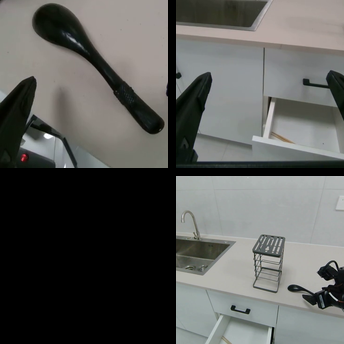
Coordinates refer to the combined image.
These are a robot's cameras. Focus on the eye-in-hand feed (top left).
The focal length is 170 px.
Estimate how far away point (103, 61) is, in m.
0.15
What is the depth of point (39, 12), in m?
0.17
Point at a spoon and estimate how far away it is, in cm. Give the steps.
Location: (97, 68)
Endpoints: (38, 9), (164, 121)
Span in the image = sqrt((164 - 38)**2 + (121 - 9)**2) = 169 px
Real span ~ 16.1 cm
Depth = focal length * real span / span in the image = 170 * 16.1 / 169 = 16.2 cm
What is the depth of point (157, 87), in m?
0.17
